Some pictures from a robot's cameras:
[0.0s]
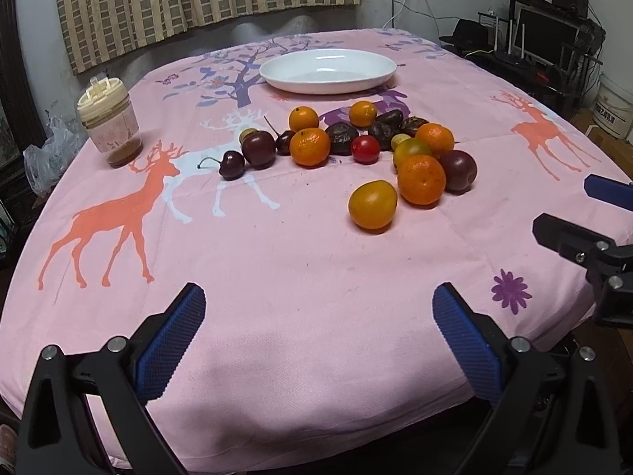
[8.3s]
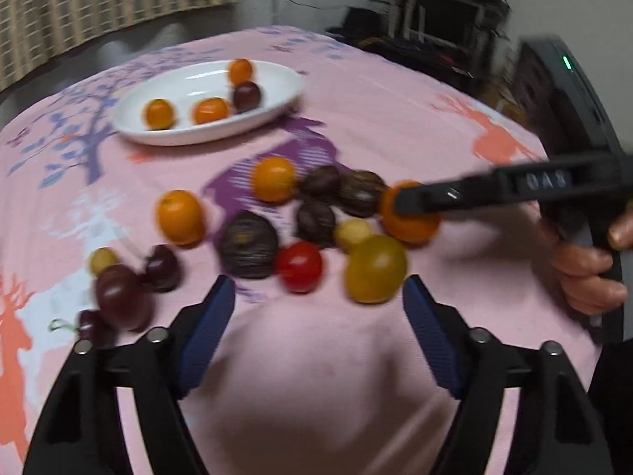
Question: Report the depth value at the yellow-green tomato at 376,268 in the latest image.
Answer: 14.6cm or so.

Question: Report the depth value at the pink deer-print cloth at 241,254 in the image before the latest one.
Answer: Approximately 21.3cm.

